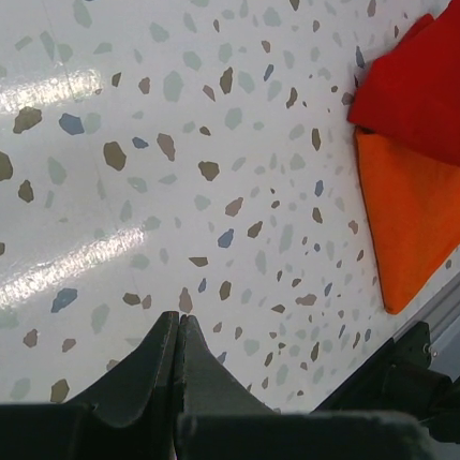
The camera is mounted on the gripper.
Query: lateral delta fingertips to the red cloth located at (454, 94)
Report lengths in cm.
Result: It comes to 24.0 centimeters right.
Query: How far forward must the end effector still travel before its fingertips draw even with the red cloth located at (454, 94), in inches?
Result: Close to 10.8 inches.
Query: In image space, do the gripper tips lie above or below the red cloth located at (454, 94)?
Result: The gripper tips appear below the red cloth located at (454, 94) in the image.
